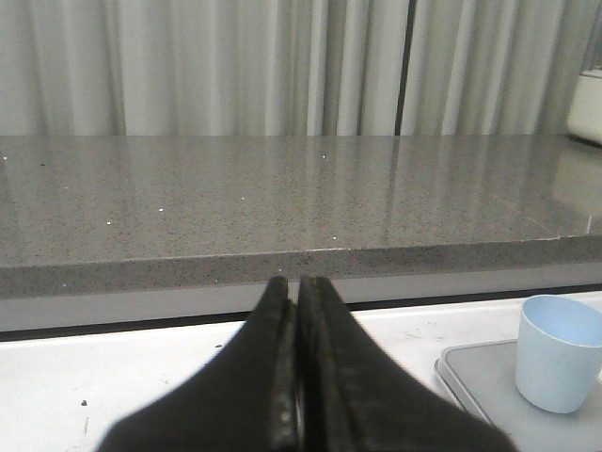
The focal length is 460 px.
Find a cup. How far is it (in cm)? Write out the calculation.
Position in the image: (559, 350)
Edge pixels: (555, 411), (563, 298)
Size in the image = √((563 − 555)² + (411 − 298)²) = 113 px
Real size ≈ 10.0 cm
Depth = focal length × real size / size in the image = 460 × 10.0 / 113 = 40.7 cm
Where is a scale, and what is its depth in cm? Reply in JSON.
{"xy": [477, 372], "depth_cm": 45.8}
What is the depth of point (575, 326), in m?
0.423
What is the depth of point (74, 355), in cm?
51.7
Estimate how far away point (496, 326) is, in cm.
59.5
